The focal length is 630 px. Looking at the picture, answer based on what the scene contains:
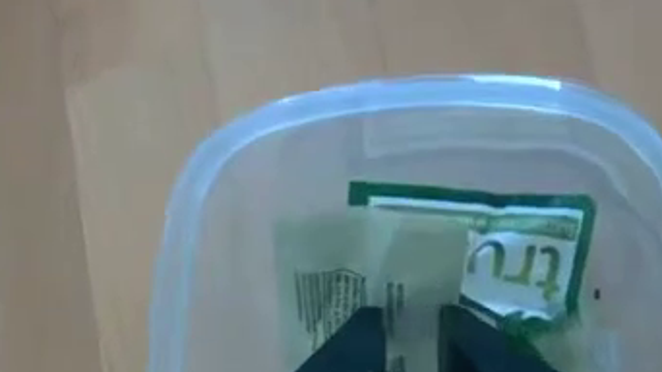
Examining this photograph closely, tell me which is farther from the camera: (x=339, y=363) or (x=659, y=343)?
(x=659, y=343)

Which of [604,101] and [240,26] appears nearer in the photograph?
[604,101]

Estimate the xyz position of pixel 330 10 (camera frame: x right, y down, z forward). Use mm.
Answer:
(0, -44, 163)

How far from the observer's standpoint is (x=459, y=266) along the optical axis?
0.124 metres

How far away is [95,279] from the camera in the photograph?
172 mm

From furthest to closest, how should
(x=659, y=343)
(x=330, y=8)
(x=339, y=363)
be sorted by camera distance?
(x=330, y=8) → (x=659, y=343) → (x=339, y=363)

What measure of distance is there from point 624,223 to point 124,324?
0.126m

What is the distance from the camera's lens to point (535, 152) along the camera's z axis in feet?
0.452

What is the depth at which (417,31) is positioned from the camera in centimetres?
15.4

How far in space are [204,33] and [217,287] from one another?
2.70 inches

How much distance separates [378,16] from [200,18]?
0.050 m

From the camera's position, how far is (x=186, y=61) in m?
0.174

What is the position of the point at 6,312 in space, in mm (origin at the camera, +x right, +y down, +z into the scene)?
(-93, 36, 180)

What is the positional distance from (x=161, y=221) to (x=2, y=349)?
0.062 meters

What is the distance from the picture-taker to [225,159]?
0.163 meters

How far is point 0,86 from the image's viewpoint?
7.65 inches

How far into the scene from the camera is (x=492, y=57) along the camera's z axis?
5.79 inches

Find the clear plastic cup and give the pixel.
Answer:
[190, 206]
